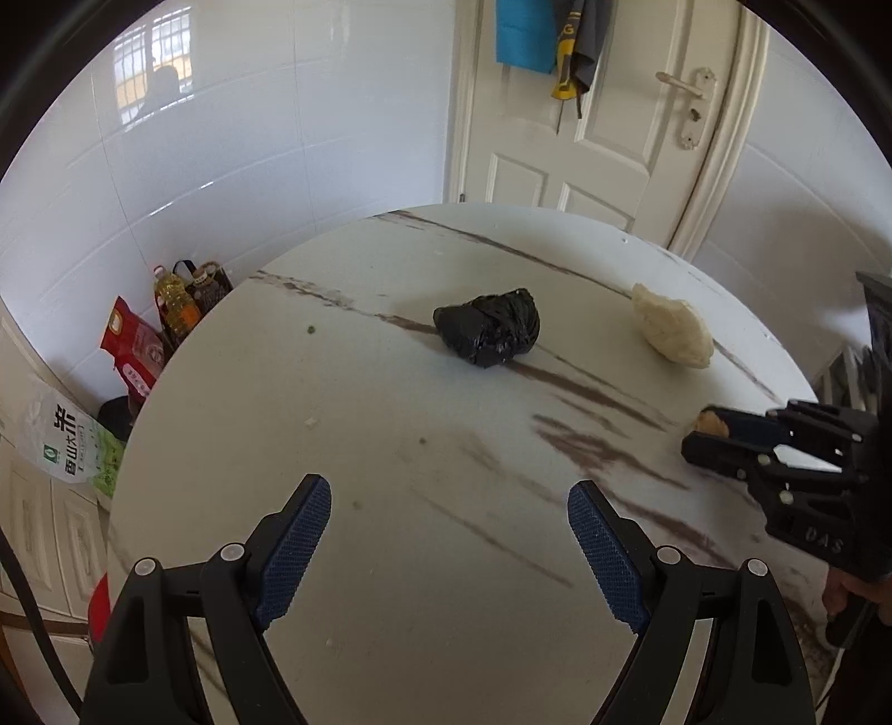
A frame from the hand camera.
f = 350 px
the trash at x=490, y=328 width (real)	4 centimetres.
